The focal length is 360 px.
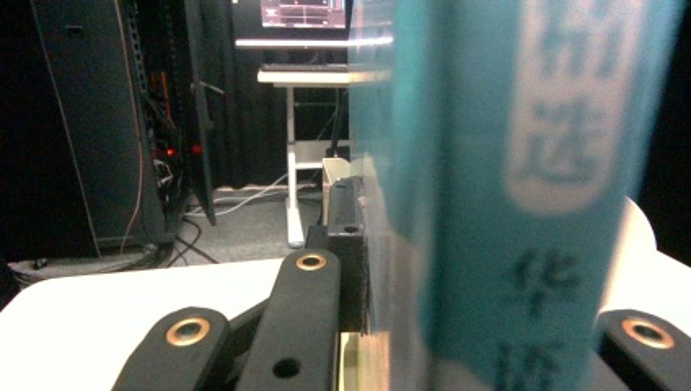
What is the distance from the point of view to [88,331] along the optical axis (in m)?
0.33

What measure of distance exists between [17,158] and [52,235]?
27.9 centimetres

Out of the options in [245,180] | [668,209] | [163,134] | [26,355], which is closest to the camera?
[26,355]

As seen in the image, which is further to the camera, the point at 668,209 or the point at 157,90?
the point at 157,90

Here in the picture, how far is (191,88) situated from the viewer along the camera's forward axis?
135.9cm

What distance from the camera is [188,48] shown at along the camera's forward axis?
4.286ft

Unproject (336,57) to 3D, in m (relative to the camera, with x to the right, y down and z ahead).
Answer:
(-0.044, -0.669, 1.710)

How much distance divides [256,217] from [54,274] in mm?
839

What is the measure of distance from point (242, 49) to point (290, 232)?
36.92 inches

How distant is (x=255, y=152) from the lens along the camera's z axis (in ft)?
6.51

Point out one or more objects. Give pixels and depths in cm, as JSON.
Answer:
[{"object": "book", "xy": [523, 196], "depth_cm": 4.1}]

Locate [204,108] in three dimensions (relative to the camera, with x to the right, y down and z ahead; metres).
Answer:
(-0.541, -0.336, 1.353)

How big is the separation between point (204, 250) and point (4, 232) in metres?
0.65

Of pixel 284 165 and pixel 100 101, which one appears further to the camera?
pixel 284 165

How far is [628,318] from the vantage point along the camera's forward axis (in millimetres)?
67

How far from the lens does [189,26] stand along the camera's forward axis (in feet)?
4.16

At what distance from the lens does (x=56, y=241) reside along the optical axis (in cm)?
124.3

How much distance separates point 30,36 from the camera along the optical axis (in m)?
1.05
